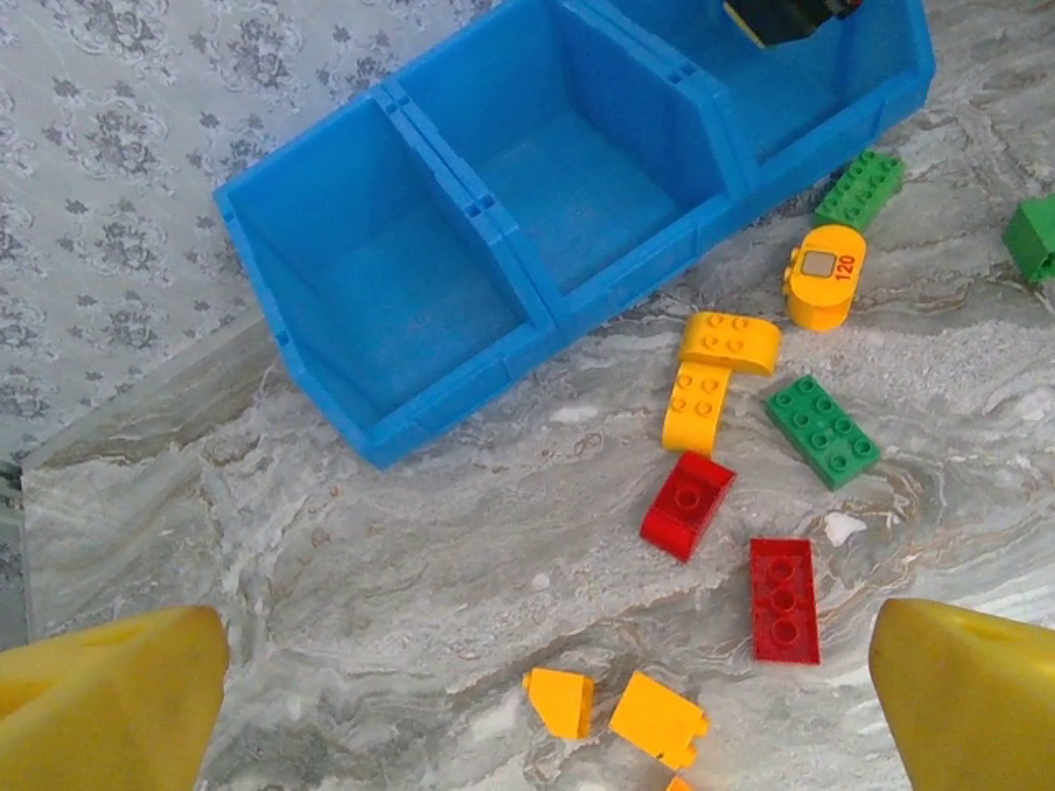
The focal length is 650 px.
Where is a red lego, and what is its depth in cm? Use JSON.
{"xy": [679, 518], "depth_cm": 37.9}
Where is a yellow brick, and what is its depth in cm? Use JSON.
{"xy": [742, 345], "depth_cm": 41.2}
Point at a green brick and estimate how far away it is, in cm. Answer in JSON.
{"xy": [808, 416], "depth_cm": 38.1}
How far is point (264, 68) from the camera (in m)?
0.465
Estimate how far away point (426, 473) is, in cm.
45.9
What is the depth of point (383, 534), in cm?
44.7
